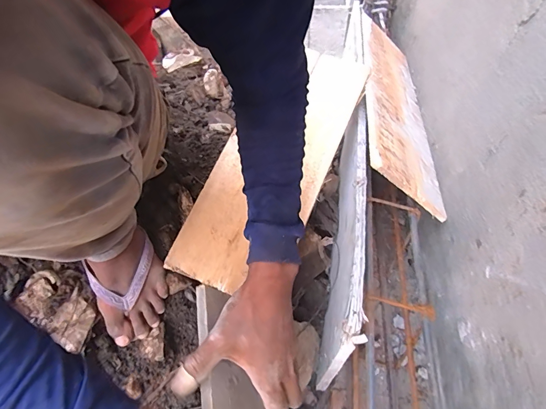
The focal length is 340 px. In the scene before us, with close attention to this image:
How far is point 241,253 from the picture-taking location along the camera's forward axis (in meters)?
0.532

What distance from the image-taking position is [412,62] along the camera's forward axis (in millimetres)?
867

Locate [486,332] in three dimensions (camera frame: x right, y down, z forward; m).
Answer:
(0.249, 0.149, 0.394)

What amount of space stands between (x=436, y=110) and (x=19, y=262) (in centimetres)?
74.5

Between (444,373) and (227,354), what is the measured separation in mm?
345

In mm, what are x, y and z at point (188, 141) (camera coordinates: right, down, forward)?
(-160, -119, 640)

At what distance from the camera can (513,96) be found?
39.0 cm

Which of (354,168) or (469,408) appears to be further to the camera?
(354,168)

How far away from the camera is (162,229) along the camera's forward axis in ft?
1.851

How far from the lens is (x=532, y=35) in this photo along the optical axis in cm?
36.3

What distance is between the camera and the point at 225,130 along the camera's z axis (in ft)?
2.418

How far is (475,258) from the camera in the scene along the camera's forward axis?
43.6 cm

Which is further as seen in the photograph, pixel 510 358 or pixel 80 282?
pixel 80 282

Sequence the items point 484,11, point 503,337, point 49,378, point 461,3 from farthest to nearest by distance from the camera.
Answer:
point 461,3
point 484,11
point 503,337
point 49,378

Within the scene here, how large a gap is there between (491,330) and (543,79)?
0.273 m

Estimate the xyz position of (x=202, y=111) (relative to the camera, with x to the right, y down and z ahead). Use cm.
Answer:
(-16.5, -21.8, 79.5)

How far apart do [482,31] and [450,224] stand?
28.8 cm

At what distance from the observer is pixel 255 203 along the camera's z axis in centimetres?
38.1

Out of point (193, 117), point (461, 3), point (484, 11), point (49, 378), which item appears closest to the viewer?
point (49, 378)

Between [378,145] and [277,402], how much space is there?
0.367 m

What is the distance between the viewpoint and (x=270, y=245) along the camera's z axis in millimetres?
354

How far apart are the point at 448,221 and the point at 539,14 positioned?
0.953 ft

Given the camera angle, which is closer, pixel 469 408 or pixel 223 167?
pixel 469 408
